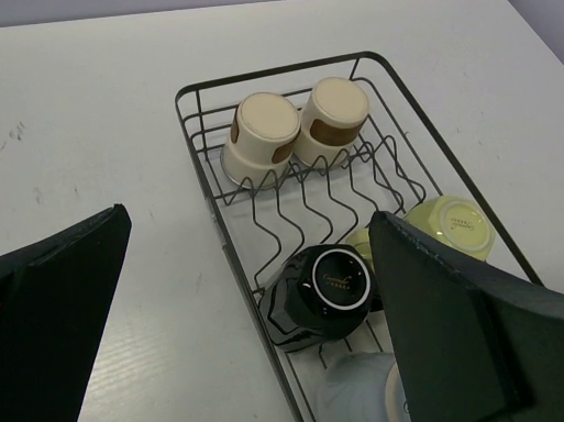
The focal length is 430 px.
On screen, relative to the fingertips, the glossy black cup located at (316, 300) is lower.
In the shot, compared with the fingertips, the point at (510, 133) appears higher.
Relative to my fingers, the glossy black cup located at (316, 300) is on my right.
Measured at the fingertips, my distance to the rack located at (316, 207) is 36.7 cm.
